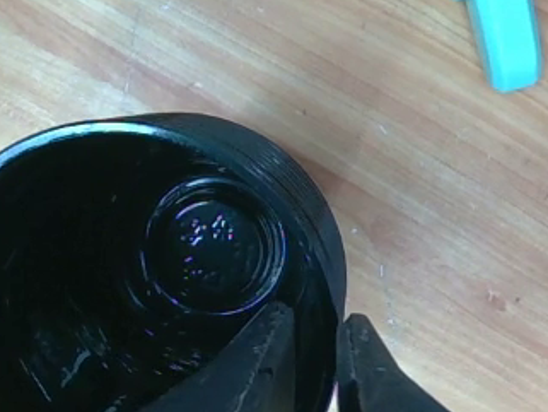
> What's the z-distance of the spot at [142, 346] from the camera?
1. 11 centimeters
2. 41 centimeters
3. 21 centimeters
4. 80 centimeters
3. 21 centimeters
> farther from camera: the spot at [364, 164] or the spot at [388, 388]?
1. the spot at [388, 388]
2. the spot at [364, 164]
2. the spot at [364, 164]
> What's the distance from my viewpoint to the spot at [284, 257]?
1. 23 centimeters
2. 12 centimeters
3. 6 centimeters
1. 23 centimeters
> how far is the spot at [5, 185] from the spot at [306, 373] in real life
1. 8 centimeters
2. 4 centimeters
1. 8 centimeters
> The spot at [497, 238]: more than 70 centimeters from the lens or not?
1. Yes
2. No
2. No
